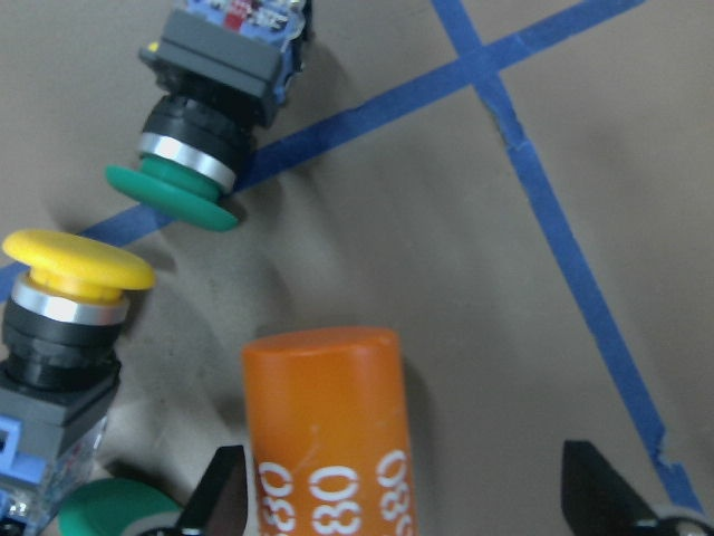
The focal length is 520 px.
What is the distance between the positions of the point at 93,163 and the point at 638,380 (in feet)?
0.68

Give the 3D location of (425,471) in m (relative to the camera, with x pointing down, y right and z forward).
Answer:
(0.070, 0.023, 0.181)

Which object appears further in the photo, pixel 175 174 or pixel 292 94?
pixel 292 94

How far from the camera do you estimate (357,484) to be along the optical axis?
130 millimetres

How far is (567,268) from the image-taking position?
0.611 ft

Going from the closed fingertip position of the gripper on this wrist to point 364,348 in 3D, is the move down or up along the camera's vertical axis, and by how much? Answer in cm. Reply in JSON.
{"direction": "up", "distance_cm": 3.7}

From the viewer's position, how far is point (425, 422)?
0.18 m

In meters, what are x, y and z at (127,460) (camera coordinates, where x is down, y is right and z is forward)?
(0.063, -0.077, 0.172)

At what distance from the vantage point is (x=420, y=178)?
182 millimetres

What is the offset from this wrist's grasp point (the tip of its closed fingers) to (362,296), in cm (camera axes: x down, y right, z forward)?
(-4.8, -1.2, 1.9)

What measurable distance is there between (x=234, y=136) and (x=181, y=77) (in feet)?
0.08

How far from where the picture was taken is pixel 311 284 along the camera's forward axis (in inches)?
7.00

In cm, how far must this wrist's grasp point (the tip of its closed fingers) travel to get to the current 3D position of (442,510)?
3.8

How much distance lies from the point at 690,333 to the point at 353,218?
13.1 centimetres

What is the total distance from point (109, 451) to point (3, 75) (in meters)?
0.13

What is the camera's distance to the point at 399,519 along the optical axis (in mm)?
136

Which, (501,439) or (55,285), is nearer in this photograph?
(55,285)

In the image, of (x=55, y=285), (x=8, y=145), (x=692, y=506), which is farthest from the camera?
(x=692, y=506)

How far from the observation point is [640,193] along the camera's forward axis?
189 millimetres

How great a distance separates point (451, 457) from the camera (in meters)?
0.18

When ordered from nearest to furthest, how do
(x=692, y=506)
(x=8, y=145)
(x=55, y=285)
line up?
(x=55, y=285) < (x=8, y=145) < (x=692, y=506)

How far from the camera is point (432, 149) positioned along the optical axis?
182 mm

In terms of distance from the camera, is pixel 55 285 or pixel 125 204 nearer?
pixel 55 285

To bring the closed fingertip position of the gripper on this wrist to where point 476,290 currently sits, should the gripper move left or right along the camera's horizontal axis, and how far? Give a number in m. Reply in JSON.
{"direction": "right", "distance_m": 0.029}

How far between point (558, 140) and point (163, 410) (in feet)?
0.55

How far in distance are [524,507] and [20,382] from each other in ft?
0.54

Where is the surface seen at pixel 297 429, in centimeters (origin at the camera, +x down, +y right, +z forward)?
(4.0, -1.6, 12.9)
